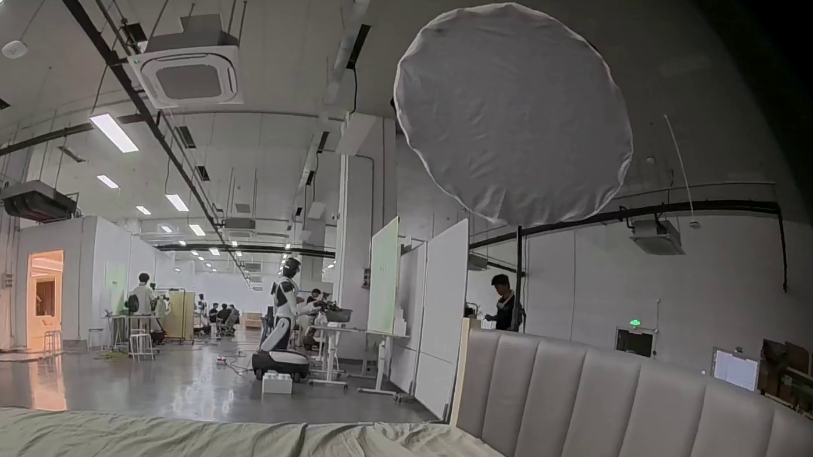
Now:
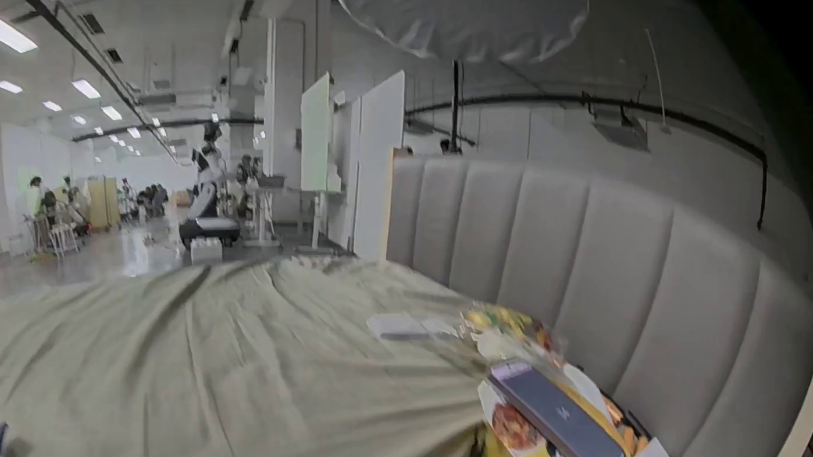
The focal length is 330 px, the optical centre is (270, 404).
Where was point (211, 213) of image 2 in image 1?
[283, 346]
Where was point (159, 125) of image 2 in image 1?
[237, 248]
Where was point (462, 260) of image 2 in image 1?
[527, 435]
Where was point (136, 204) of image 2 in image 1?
[209, 321]
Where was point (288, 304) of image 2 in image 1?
out of view
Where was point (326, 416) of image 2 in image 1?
out of view
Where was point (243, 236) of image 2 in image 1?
[311, 373]
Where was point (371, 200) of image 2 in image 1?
[434, 347]
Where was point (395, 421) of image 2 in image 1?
out of view
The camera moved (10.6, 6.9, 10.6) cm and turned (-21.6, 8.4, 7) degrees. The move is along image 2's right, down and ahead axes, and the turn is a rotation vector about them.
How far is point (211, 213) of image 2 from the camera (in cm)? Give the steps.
Match in image 1: (283, 346)
Lens distortion: too large to triangulate
Depth ≈ 346.2 cm
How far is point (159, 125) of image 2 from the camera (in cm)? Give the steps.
Match in image 1: (237, 248)
Lens distortion: too large to triangulate
Depth ≈ 483.7 cm
